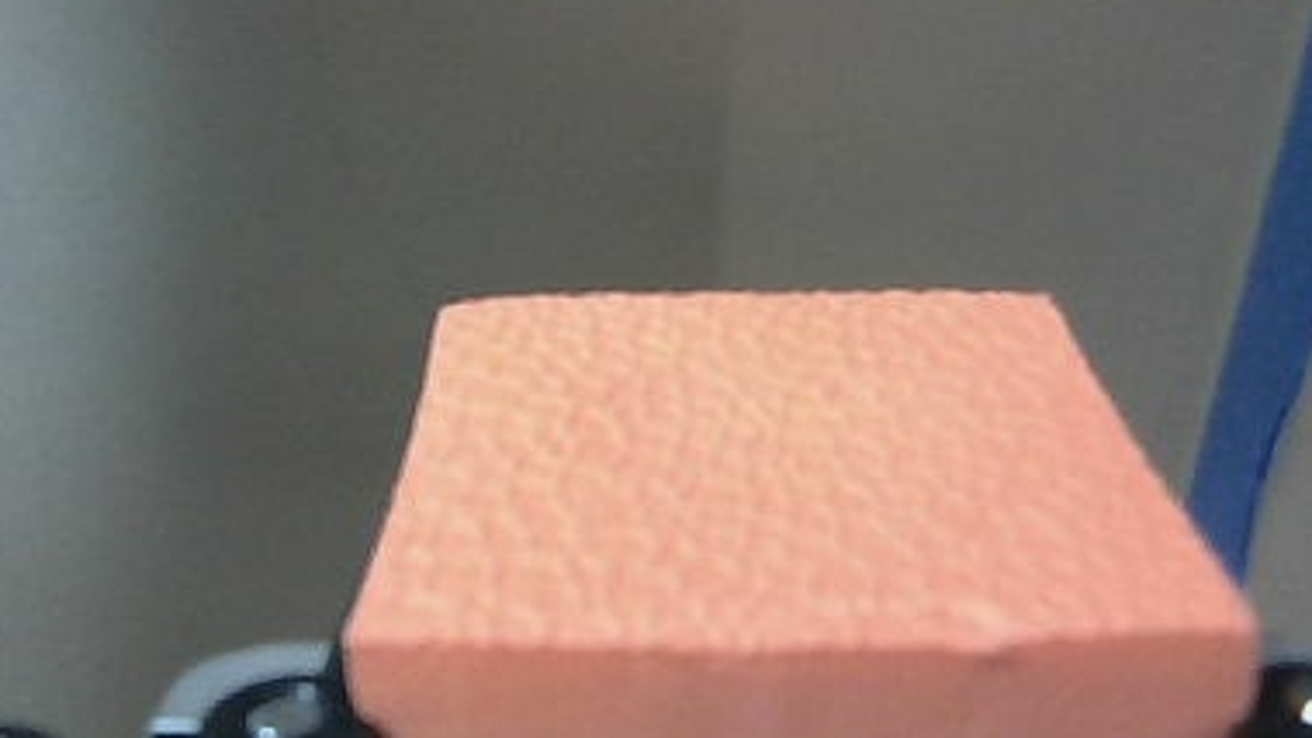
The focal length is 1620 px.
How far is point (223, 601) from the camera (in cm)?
20.5
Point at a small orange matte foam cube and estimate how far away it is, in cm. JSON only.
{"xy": [801, 660], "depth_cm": 10.2}
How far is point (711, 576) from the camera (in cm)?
10.9
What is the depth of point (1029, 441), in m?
0.126
